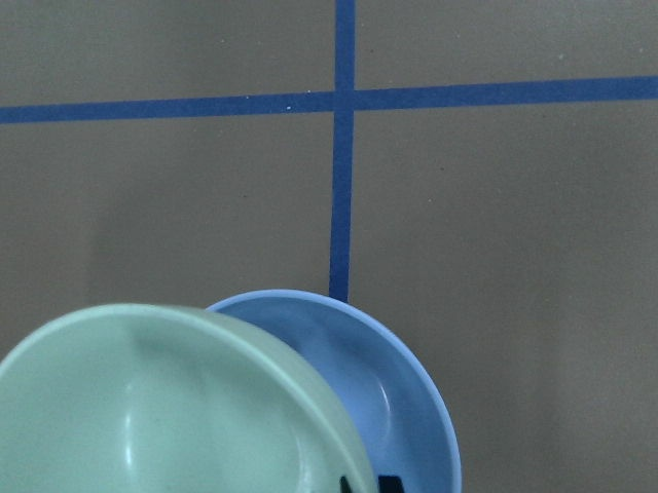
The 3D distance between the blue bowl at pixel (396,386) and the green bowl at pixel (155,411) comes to 10.1 cm.
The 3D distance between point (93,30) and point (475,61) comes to 21.2 cm.
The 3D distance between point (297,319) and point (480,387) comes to 9.1 cm.
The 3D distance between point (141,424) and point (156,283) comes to 9.2 cm.
